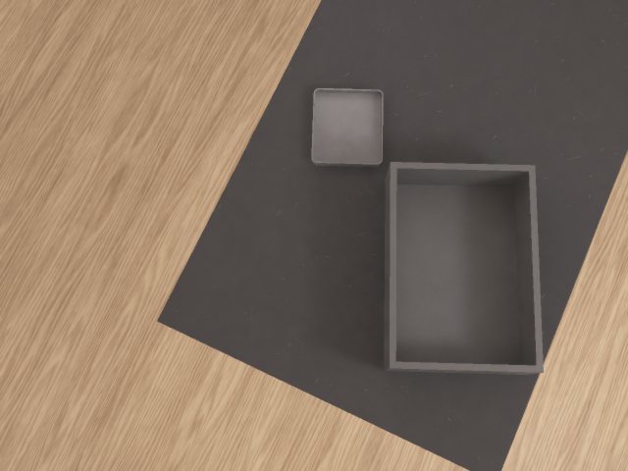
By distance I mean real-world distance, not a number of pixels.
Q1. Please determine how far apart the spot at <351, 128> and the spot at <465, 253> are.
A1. 25.5cm.

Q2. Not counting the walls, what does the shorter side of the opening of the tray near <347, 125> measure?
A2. 10.2cm.

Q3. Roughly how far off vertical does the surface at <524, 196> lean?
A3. 0°.

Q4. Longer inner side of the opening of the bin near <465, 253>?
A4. 26.4cm.

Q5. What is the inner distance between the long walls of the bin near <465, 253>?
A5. 18.2cm.

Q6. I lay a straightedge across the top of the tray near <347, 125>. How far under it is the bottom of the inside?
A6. 1.0cm.

